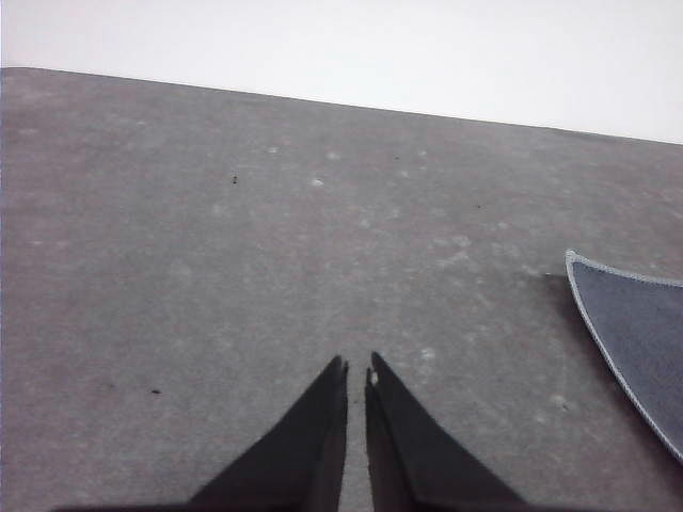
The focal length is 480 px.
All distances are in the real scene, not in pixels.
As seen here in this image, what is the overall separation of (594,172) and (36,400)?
0.62 m

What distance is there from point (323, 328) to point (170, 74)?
1.737 feet

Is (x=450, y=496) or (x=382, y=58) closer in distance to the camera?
(x=450, y=496)

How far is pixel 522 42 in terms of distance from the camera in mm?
685

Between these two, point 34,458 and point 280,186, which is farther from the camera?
point 280,186

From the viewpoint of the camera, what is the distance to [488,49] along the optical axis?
68.7cm

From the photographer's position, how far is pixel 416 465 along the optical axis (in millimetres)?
79

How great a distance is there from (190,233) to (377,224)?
0.15 meters

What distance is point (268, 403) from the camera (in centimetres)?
25.0

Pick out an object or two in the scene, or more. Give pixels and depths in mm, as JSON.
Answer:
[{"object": "clothes", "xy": [640, 321], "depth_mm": 353}]

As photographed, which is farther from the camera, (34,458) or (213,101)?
(213,101)

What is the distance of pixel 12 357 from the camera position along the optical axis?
251mm

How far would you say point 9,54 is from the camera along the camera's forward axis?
2.107ft

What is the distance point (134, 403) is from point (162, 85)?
548 mm

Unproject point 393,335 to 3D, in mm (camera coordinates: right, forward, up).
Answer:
(24, 307, -51)

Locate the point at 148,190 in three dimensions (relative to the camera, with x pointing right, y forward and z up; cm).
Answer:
(-17.7, 41.8, 5.6)

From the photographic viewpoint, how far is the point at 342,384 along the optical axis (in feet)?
0.36

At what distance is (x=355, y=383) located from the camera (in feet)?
0.88
